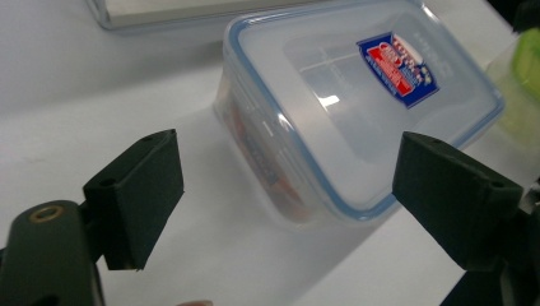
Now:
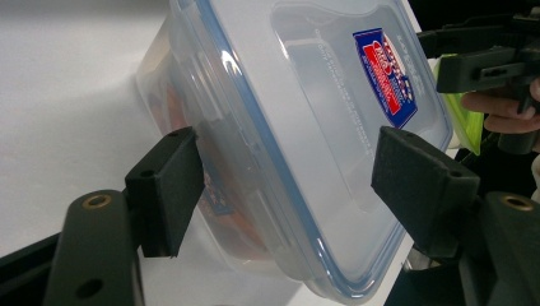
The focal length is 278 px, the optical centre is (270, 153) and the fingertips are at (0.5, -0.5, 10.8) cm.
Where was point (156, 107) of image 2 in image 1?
[227, 120]
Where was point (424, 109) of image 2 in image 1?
[453, 88]
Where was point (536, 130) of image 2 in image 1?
out of view
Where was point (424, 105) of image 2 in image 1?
[453, 85]
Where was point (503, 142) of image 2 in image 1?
out of view
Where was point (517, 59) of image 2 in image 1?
out of view
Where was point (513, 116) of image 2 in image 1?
out of view
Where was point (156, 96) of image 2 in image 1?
[226, 112]
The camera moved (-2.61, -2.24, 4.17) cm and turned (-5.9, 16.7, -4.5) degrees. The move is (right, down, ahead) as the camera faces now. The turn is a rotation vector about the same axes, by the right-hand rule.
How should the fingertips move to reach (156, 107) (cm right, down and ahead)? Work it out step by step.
In image 1: (227, 120)
Lens distortion: small
Corrected for the turn = (227, 120) rotated by (5.9, -16.7, 4.5) degrees = (140, 79)
Disparity in y = 79 - 107 = -28 px
Pixels from centre = 79 - 153 = -74 px
Depth = (focal length · move down - pixels from centre · move ahead) / disparity = (278 · (-2.24) - (-74) · 4.17) / (-28) = (-622.72 - (-308.58)) / (-28) = -314.14 / (-28) = 11.2 cm
Right of the camera = (x - centre x) · depth / focal length = (156 - 270) · 11.2 / 278 = -4.6 cm
Down from the camera = (y - centre y) · depth / focal length = (107 - 153) · 11.2 / 278 = -1.9 cm
From the fingertips = (right, down, depth) - fingertips = (-4.6, -1.9, 11.2) - (0.5, -0.5, 10.8) = (-5.1, -1.4, 0.4) cm
Is that point where the fingertips would close? no
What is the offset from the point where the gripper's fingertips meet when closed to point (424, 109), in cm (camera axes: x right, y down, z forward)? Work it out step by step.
In image 1: (453, 88)
Lens distortion: small
Corrected for the turn = (453, 88) rotated by (5.9, -16.7, 4.5) degrees = (361, 78)
Disparity in x = 361 - 424 = -63 px
Pixels from centre = 361 - 270 = 91 px
Depth = (focal length · move right - pixels from centre · move ahead) / disparity = (278 · (-2.61) - 91 · 4.17) / (-63) = (-725.58 - 379.47) / (-63) = -1105.05 / (-63) = 17.5 cm
Right of the camera = (x - centre x) · depth / focal length = (424 - 270) · 17.5 / 278 = 9.7 cm
Down from the camera = (y - centre y) · depth / focal length = (109 - 153) · 17.5 / 278 = -2.8 cm
From the fingertips = (right, down, depth) - fingertips = (9.7, -2.8, 17.5) - (0.5, -0.5, 10.8) = (9.2, -2.3, 6.7) cm
Is that point where the fingertips would close? no
